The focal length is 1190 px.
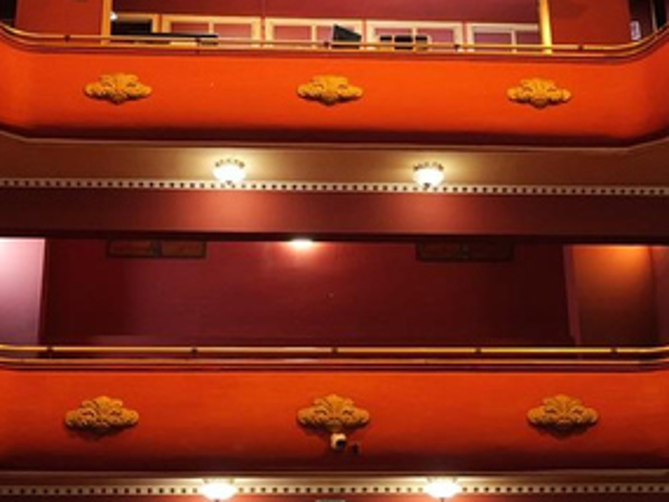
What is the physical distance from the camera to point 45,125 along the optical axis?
1100 centimetres

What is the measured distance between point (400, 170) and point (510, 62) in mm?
1507

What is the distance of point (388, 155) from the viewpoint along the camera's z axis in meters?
11.4

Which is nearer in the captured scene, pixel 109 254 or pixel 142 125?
pixel 142 125

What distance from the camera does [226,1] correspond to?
1366 cm

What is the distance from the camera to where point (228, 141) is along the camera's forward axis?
36.3 ft

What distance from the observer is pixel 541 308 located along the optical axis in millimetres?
13285

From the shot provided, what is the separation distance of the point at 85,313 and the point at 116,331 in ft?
1.30

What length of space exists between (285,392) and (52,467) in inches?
77.6

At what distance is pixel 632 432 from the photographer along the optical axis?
10.0 meters

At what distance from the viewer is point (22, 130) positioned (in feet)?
35.8

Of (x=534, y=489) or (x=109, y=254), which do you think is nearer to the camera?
(x=534, y=489)

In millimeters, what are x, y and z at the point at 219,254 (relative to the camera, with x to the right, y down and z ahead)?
(-1282, 31, 13287)

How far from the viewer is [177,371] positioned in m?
10.0

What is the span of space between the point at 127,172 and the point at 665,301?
5787 millimetres

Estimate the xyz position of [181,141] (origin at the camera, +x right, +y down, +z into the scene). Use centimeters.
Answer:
(-142, -102, 1104)

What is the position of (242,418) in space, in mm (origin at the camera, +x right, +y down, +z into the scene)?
(-757, 1378, 9935)

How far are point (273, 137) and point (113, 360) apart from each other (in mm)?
2620

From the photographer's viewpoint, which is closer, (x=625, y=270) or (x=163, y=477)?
(x=163, y=477)

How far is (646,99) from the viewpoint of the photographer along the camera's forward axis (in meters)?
11.4

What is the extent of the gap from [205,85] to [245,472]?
12.0ft
